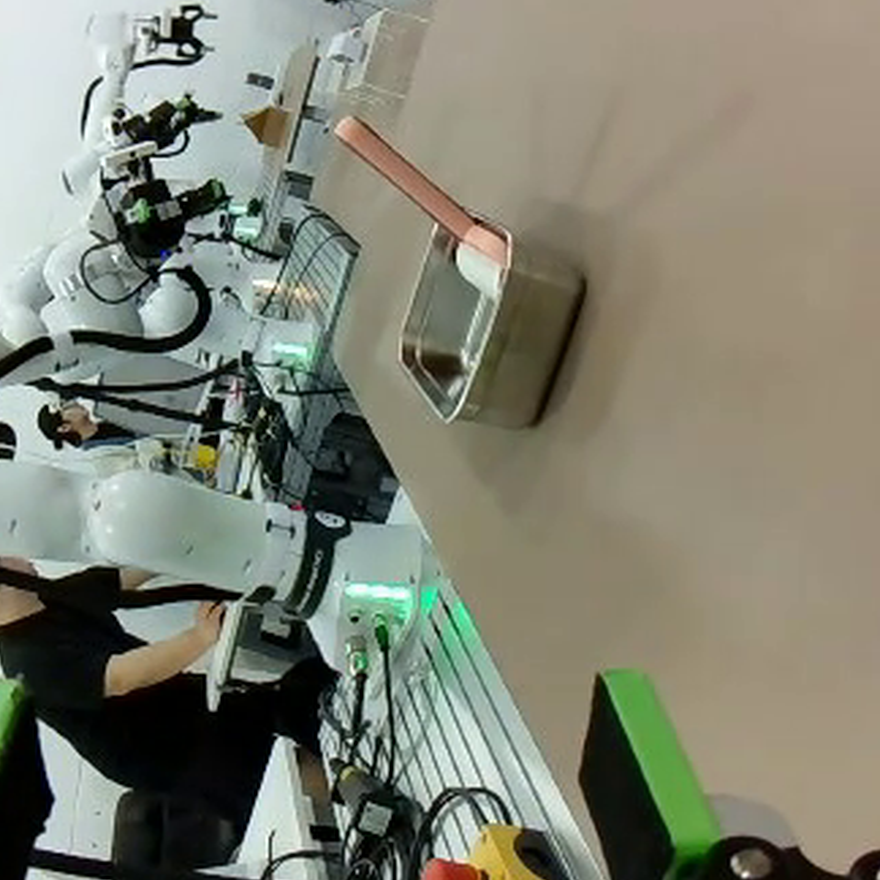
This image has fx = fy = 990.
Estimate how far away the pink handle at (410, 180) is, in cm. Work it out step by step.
Physical size ≈ 13.9 cm
Edges: (339, 121), (506, 260)
Size in the image = √((506 − 339)² + (260 − 121)²) = 217 px
Distance = focal length × physical size ÷ size in the image = 990 × 13.9 ÷ 217 = 63.4 cm
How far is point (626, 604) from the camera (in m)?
0.471
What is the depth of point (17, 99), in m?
4.117
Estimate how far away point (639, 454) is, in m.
0.492
